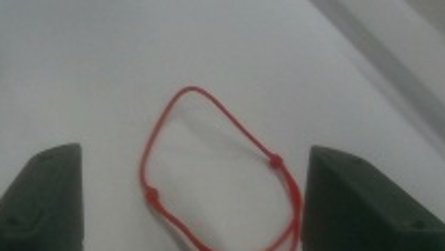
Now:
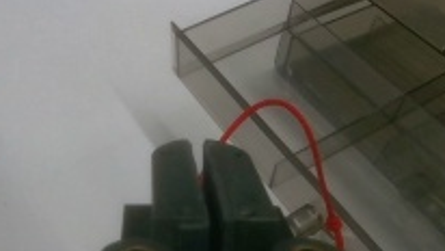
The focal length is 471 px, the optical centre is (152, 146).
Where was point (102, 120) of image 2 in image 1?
out of view
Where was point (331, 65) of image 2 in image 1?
out of view
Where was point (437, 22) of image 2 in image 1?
out of view
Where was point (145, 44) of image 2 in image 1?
out of view
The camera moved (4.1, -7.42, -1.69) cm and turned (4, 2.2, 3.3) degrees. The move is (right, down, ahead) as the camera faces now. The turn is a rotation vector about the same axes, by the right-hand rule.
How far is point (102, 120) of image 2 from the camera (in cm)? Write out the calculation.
Match in image 1: out of view, so can't triangulate
Depth by eye ≈ 25.9 cm
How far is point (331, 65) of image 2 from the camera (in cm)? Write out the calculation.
Match in image 1: out of view, so can't triangulate
Depth by eye ≈ 22.9 cm
